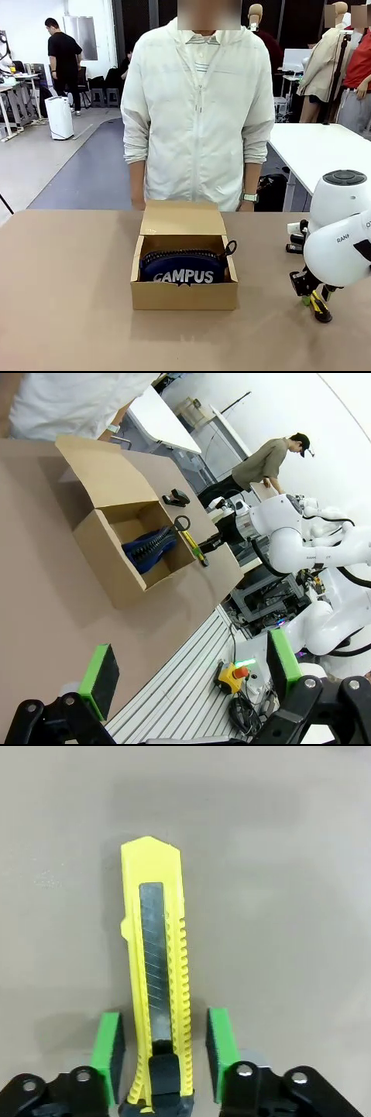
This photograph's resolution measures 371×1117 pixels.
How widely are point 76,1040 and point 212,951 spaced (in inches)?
2.95

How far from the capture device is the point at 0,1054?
0.151m

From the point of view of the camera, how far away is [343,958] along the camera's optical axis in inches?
6.64

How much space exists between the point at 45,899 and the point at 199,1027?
8.9 centimetres

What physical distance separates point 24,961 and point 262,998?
0.109 m

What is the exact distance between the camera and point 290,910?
0.514 ft

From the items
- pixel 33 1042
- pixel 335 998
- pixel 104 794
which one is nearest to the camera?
pixel 104 794

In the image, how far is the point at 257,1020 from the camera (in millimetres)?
169

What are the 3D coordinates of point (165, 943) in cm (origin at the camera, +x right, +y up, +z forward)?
(-0.8, -0.5, 14.2)

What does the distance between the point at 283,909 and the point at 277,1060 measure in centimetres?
8.1

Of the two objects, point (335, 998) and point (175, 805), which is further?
point (335, 998)

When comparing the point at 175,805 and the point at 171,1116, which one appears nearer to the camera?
the point at 175,805

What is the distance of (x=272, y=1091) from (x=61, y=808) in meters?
0.125

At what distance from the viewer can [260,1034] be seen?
0.172 meters

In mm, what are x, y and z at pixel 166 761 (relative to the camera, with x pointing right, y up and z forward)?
(-7, 67, 131)

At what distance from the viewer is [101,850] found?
5.35 inches

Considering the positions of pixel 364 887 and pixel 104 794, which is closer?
pixel 104 794

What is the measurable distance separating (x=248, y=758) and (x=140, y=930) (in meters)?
0.084

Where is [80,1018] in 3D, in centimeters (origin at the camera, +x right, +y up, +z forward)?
(-4.7, -3.9, 15.3)

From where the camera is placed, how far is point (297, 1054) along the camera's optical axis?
0.590 feet

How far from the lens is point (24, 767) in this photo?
0.398 ft

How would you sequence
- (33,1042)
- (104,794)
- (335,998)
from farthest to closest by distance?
1. (335,998)
2. (33,1042)
3. (104,794)

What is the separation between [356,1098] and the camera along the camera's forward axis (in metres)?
0.201
